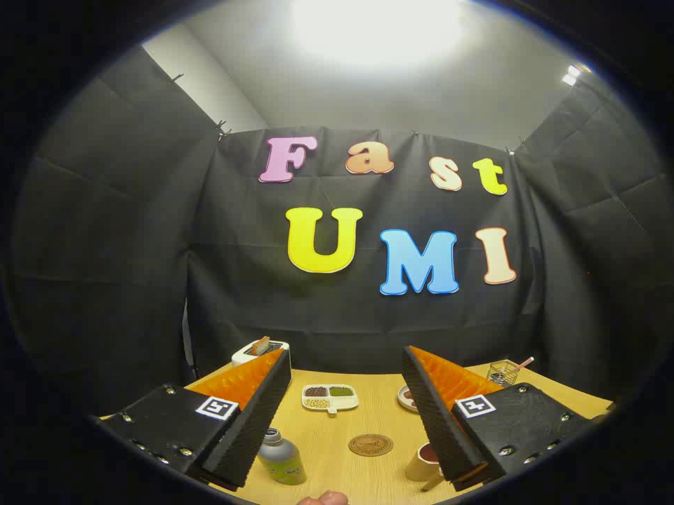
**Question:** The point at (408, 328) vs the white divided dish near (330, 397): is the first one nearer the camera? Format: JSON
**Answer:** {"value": false}

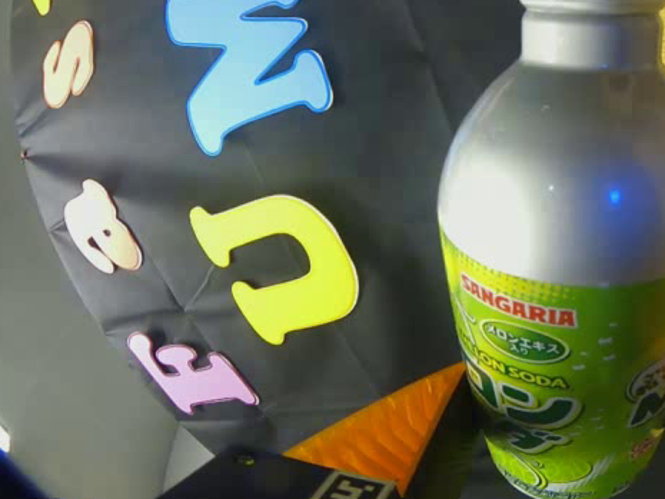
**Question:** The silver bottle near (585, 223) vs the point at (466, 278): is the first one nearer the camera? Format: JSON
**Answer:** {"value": true}

